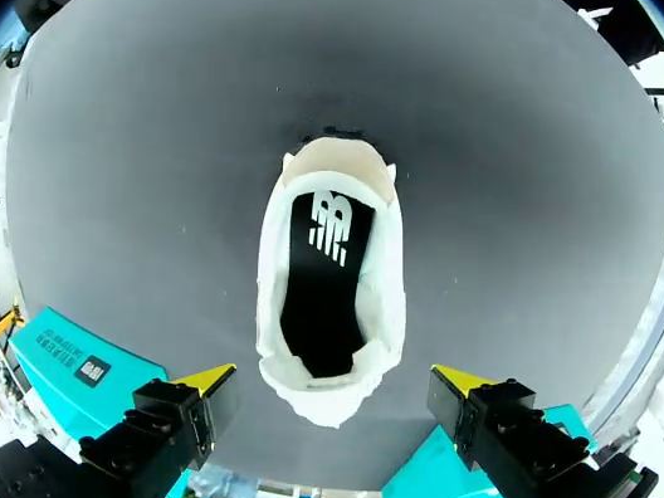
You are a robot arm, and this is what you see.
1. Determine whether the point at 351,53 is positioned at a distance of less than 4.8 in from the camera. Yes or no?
No
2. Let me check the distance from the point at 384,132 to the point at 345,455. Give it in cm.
47.5 cm
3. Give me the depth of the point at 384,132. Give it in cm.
21.0 cm
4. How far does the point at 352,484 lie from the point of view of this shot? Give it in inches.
15.7 in
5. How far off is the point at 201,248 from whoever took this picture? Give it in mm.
250 mm
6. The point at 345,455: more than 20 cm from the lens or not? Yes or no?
Yes
